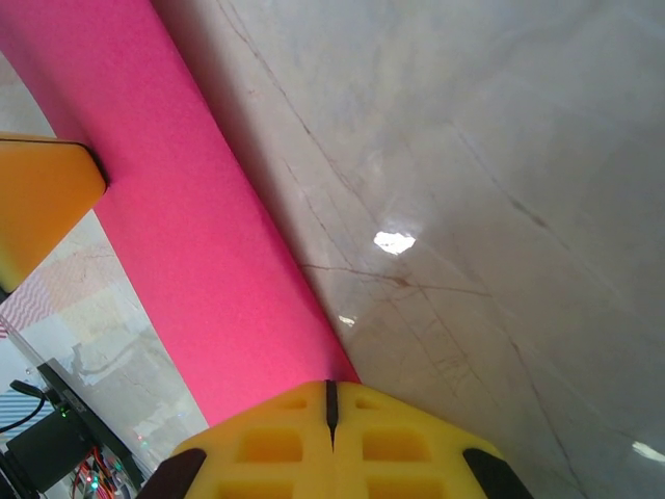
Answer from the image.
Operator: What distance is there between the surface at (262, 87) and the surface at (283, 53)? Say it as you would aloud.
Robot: eight millimetres
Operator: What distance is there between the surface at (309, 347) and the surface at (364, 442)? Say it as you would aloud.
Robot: twenty-six millimetres
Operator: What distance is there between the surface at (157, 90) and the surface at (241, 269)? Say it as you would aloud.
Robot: forty-one millimetres
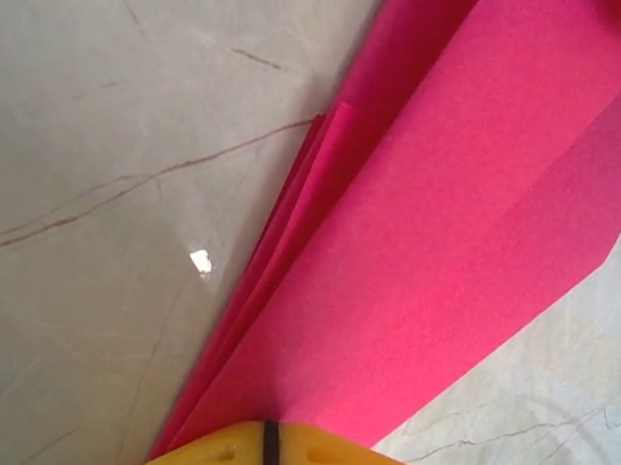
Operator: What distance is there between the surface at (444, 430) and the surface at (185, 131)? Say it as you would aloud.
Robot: ninety-five millimetres
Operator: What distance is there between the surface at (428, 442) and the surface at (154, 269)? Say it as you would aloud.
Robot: eighty-three millimetres
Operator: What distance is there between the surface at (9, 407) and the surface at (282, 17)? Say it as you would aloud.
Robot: fifty-four millimetres
